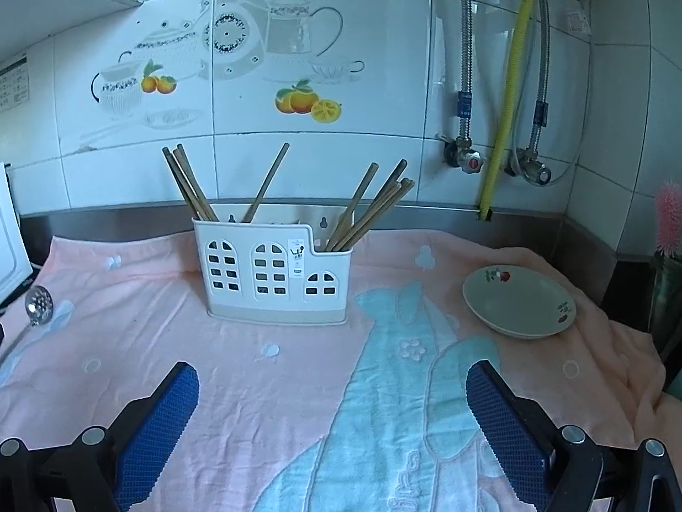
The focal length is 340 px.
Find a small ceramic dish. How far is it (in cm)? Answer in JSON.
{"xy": [519, 302], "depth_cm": 47.2}
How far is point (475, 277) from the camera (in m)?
0.512
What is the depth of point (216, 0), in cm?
37.0
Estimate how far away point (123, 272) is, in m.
0.512
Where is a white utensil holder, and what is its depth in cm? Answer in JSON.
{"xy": [264, 272], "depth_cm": 40.7}
